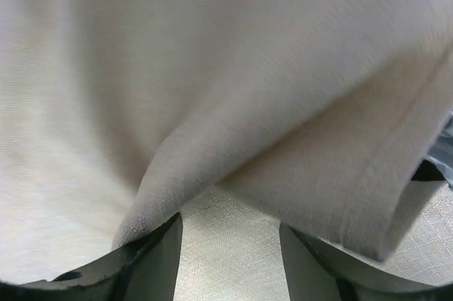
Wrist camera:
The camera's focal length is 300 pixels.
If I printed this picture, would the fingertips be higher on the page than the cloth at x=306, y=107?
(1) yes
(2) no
2

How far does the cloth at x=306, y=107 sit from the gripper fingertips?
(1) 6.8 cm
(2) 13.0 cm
1

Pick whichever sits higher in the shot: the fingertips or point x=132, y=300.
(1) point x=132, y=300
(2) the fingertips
2

